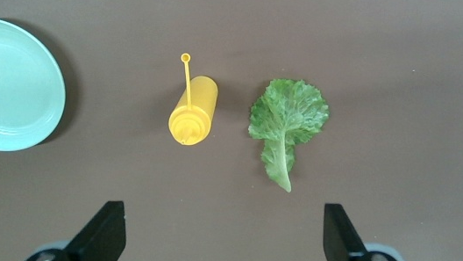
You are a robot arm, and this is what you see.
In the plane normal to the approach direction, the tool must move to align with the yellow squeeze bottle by 5.0cm to the left and 0.8cm up.
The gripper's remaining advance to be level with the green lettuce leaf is 34.7cm.
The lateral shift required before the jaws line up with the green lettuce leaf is 6.9cm to the right.
